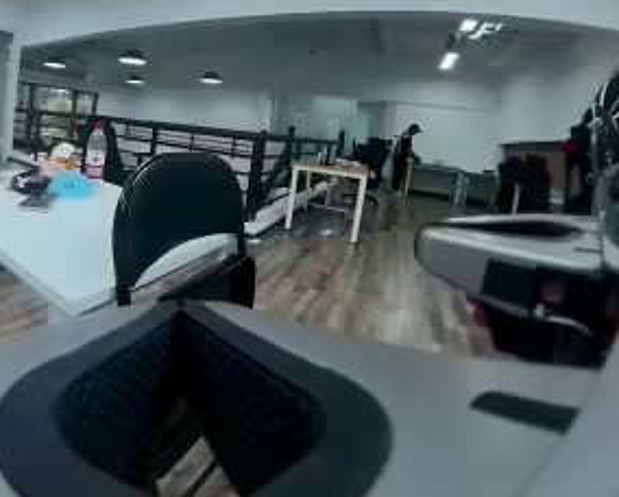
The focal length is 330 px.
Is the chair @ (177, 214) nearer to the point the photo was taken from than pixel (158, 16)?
yes
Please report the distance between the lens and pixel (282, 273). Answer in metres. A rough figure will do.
2.70 metres
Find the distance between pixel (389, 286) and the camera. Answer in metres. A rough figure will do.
2.87 metres
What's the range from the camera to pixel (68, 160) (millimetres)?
879 millimetres
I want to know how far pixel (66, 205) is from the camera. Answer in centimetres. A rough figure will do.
76 centimetres
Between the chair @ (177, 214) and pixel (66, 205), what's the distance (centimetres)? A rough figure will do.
45 centimetres
